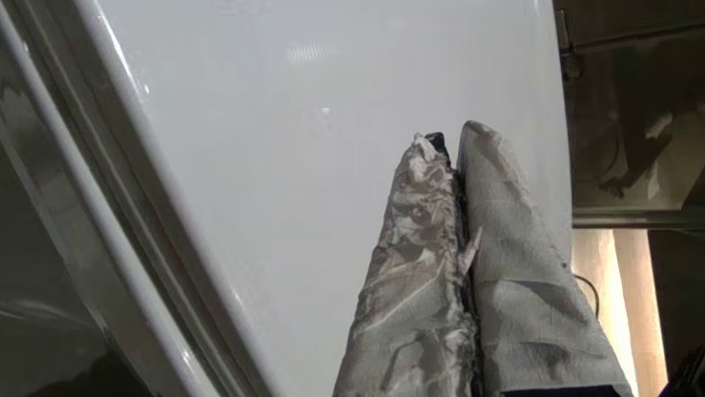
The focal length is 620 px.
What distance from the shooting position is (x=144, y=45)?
0.825 ft

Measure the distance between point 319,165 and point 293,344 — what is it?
0.090 meters

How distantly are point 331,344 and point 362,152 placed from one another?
0.104 metres

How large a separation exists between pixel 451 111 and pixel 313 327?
181 mm

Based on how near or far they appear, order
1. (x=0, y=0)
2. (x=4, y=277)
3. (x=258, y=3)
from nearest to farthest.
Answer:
(x=0, y=0), (x=258, y=3), (x=4, y=277)

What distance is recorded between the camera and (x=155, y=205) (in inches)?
10.16

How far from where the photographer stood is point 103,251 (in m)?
0.278

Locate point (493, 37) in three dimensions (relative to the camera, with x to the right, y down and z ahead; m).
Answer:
(0.107, -0.121, 0.457)

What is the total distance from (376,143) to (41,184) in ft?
0.554

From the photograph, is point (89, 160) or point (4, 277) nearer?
point (89, 160)

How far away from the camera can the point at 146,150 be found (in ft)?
0.818

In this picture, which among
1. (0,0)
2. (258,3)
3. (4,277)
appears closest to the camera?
(0,0)

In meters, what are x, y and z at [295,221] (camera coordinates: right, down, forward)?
(-0.027, 0.012, 0.305)

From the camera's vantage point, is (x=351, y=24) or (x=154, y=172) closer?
(x=154, y=172)

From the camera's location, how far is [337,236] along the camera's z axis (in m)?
0.325

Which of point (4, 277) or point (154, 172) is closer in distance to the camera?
point (154, 172)

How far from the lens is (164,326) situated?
11.55 inches

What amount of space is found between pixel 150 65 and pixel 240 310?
110 mm

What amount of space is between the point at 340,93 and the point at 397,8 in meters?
0.080

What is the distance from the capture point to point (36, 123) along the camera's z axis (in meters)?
0.249

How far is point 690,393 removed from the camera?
27.41 inches

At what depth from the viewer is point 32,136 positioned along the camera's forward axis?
254mm

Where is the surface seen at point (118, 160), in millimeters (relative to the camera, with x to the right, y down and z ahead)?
(-92, -15, 251)
